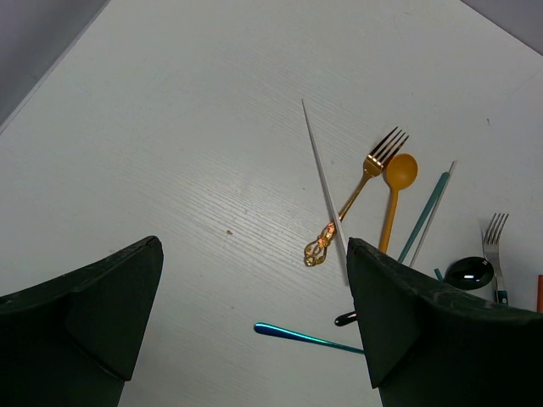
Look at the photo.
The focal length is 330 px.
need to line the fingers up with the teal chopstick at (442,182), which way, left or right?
Compared with the jaws, the teal chopstick at (442,182) is off to the right.
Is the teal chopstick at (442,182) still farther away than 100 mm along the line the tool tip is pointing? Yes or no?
yes
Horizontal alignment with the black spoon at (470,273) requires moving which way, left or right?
To grasp the black spoon at (470,273), the jaws have to slide right.
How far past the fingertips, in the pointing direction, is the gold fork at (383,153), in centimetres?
For the fingertips to be even with the gold fork at (383,153), the arm must advance 23.9 cm.
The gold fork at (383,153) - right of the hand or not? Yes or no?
yes
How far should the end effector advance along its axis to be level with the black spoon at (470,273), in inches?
The forward offset of the black spoon at (470,273) from the gripper's fingertips along the tool axis is 4.3 in.
